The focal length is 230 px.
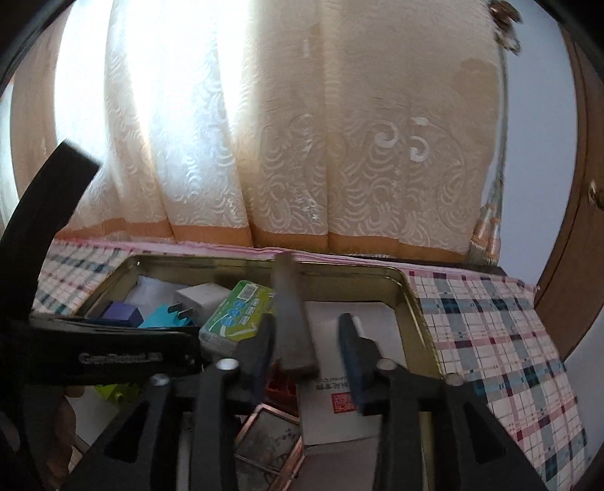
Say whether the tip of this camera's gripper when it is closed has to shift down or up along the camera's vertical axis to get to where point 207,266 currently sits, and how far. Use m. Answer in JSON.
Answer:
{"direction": "up", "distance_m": 0.030}

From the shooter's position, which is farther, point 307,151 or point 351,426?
point 307,151

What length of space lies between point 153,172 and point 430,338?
380 millimetres

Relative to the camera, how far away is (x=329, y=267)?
0.661ft

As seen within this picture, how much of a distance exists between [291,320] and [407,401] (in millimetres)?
66

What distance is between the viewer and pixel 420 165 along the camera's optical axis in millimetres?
221

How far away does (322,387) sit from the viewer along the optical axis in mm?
99

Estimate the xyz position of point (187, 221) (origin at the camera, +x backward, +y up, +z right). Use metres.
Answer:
(-0.311, 0.058, -0.173)

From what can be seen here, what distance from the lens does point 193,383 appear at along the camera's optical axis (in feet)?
0.215

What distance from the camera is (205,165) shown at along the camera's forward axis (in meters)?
0.250

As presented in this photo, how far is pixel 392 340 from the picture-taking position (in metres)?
0.176

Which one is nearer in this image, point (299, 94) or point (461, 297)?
point (299, 94)

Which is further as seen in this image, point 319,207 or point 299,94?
point 319,207

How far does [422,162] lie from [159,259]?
304mm

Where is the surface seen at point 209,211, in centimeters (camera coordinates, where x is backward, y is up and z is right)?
(-29.3, 6.6, -12.9)

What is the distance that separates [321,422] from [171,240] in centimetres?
35.3

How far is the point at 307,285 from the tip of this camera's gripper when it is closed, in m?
0.082

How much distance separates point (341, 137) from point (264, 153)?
0.089m

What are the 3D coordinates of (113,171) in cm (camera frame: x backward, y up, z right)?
(-27.1, 15.0, -32.3)

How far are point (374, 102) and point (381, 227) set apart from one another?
0.496 ft

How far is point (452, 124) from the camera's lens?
18.3cm

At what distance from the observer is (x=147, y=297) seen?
0.211 m

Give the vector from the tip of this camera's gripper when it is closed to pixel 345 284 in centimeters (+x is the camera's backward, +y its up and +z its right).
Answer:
(-7.6, 1.5, 3.6)

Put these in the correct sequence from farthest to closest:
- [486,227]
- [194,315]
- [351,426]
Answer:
1. [486,227]
2. [194,315]
3. [351,426]

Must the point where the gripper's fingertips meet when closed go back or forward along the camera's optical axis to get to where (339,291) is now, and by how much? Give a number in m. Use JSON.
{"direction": "forward", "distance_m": 0.081}

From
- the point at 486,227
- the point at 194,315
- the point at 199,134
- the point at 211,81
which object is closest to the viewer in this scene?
the point at 194,315

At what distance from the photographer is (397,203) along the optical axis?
0.833 ft
